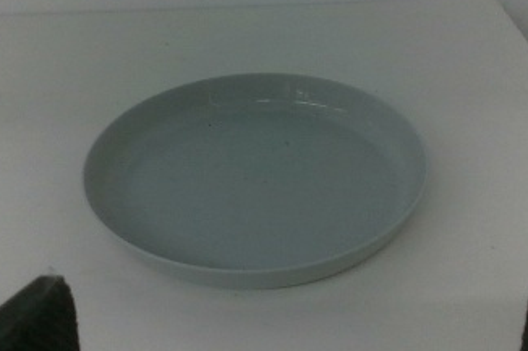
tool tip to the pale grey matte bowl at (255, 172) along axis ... 28 cm
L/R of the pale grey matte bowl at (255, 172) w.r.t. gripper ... Left
